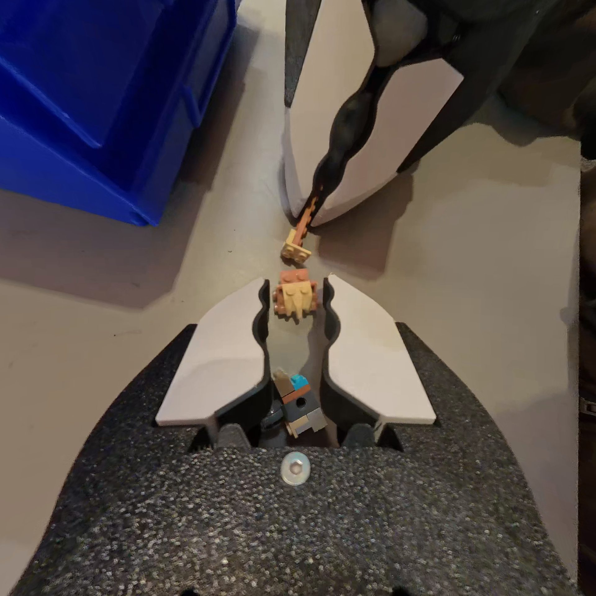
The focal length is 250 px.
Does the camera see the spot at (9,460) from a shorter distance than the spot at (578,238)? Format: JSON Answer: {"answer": true}
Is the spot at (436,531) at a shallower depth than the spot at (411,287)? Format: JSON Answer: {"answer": true}
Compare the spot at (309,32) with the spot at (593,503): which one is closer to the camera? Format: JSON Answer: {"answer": "spot at (309,32)"}
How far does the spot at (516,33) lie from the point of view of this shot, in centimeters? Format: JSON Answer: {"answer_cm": 9.3}
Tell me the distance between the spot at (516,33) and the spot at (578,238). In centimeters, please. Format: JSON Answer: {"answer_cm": 18.6}
